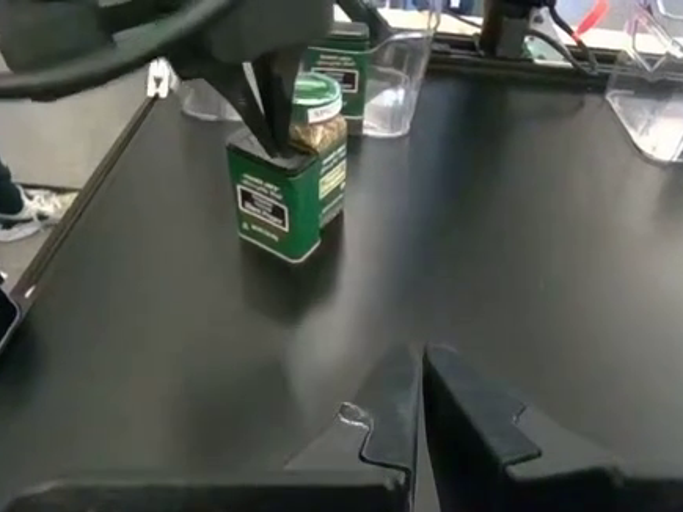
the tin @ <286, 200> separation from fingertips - 24.7 centimeters
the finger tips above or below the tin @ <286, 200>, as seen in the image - below
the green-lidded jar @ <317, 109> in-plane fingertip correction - left 5.1 centimeters, then up 4.2 centimeters
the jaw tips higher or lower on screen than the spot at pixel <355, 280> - lower
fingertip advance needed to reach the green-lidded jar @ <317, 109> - 24.4 centimeters
